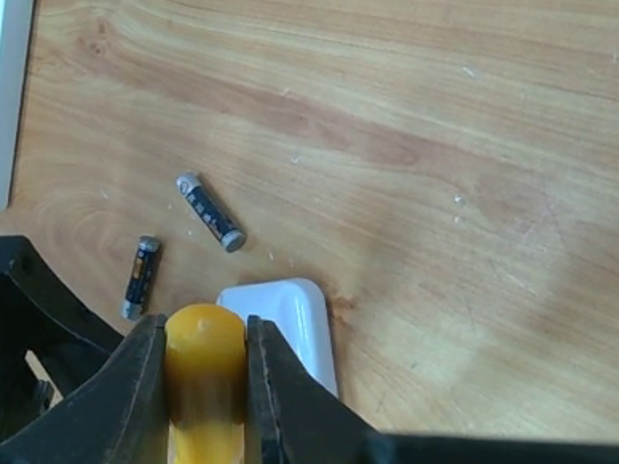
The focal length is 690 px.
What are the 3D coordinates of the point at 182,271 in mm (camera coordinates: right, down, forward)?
(-60, 19, 314)

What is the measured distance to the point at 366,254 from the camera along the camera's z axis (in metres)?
0.254

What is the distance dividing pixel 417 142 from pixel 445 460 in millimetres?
211

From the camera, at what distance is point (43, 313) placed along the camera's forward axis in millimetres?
244

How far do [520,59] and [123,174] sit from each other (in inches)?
7.78

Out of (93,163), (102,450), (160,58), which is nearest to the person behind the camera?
(102,450)

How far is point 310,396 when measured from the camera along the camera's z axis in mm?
97

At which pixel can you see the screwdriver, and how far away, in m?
(205, 432), 0.129 m

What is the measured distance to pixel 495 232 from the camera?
0.741 ft

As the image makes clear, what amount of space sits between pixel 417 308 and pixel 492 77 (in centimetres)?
7.9

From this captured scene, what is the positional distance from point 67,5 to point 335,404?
33.6 cm

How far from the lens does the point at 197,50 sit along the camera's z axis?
0.303 m

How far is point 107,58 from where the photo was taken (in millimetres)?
342

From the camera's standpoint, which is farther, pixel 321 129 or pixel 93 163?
pixel 93 163

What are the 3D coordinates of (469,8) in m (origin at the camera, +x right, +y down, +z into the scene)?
(0.049, -0.071, 0.229)

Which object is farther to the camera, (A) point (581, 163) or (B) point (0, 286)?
(B) point (0, 286)

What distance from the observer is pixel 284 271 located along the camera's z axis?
27.7cm

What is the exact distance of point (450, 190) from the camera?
0.235 metres
